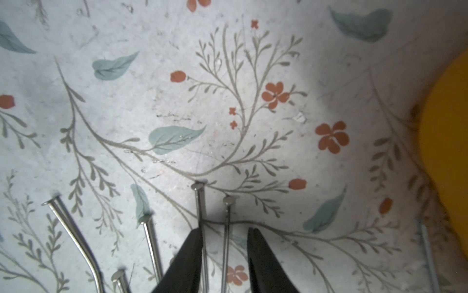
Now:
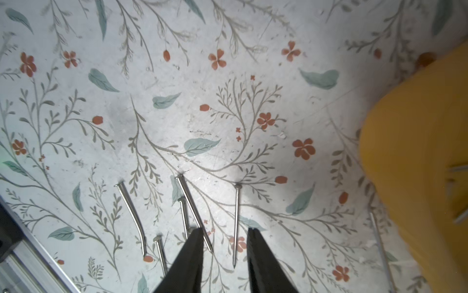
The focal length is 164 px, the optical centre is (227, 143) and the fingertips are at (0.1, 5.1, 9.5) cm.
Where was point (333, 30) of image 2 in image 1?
out of view
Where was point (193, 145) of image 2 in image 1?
[163, 137]
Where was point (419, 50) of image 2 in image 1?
out of view
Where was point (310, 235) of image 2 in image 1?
[336, 258]
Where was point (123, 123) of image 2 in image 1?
[49, 106]
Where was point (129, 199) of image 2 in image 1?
[71, 221]
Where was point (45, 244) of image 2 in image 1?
out of view
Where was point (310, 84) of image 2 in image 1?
[346, 34]
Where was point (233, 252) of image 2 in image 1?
[228, 287]
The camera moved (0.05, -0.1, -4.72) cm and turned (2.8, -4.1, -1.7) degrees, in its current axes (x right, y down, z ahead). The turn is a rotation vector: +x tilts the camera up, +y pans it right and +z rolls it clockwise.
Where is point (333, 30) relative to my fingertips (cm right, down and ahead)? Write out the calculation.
Same point in image 1: out of view, so can't triangulate
Estimated depth ≈ 11.4 cm
Right of the camera ≈ 7.4 cm
Down from the camera ≈ -7.3 cm
Offset = (right, down, depth) − fingertips = (7.4, -7.3, 11.4) − (0.1, 5.1, 9.5) = (7.3, -12.4, 1.9) cm
If I closed now, would that point be between the fingertips? no
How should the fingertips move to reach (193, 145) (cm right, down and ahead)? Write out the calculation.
Same point in image 1: (163, 137)
Lens distortion: small
Corrected for the turn = (163, 137) rotated by (-2.8, 4.1, 1.7) degrees = (176, 143)
Parallax in x = 176 − 193 = -17 px
Pixels from centre = 176 − 227 = -51 px
Depth = (focal length × move right − pixels from centre × move ahead) ÷ parallax = (164 × 0.05 − (-51) × (-4.72)) ÷ (-17) = (8.2 − 240.72) ÷ (-17) = -232.52 ÷ (-17) = 13.7 cm
Right of the camera = (x − centre x) × depth ÷ focal length = (193 − 227) × 13.7 ÷ 164 = -2.8 cm
Down from the camera = (y − centre y) × depth ÷ focal length = (145 − 143) × 13.7 ÷ 164 = 0.2 cm
Offset = (right, down, depth) − fingertips = (-2.8, 0.2, 13.7) − (0.1, 5.1, 9.5) = (-2.9, -4.9, 4.2) cm
If I closed now, would that point be between the fingertips? no
